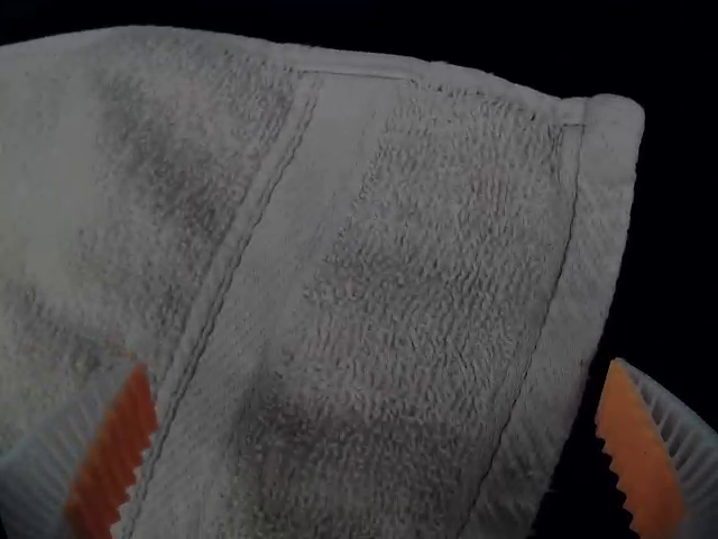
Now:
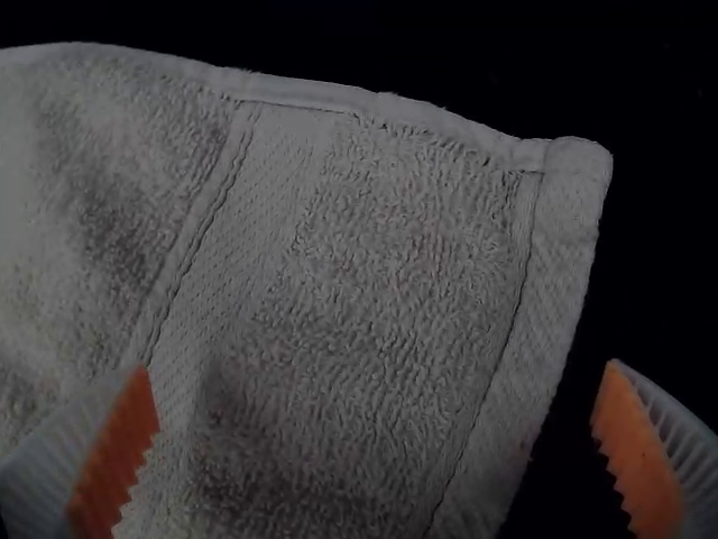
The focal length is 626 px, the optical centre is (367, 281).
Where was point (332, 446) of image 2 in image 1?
[405, 372]
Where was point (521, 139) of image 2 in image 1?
[561, 99]
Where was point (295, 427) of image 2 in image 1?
[368, 358]
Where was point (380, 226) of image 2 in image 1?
[441, 174]
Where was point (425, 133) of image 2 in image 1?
[477, 93]
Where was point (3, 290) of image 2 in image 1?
[66, 253]
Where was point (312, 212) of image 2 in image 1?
[377, 165]
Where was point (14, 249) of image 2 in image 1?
[77, 214]
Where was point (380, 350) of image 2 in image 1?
[447, 282]
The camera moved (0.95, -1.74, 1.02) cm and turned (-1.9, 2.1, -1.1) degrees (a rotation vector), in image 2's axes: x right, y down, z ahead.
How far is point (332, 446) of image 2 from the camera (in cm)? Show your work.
In image 1: (405, 372)
Lens distortion: small
Corrected for the turn = (405, 372) rotated by (1.9, -2.1, 1.1) degrees = (380, 351)
Disparity in y = 351 - 446 = -95 px
Pixels from centre = 351 - 281 = 70 px
Depth = (focal length * move down - pixels from centre * move ahead) / disparity = (626 * (-1.74) - 70 * 1.02) / (-95) = (-1089.24 - 71.4) / (-95) = -1160.64 / (-95) = 12.2 cm
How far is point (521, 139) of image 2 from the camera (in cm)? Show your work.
In image 1: (561, 99)
Lens distortion: too large to triangulate
Depth by eye ≈ 12.8 cm
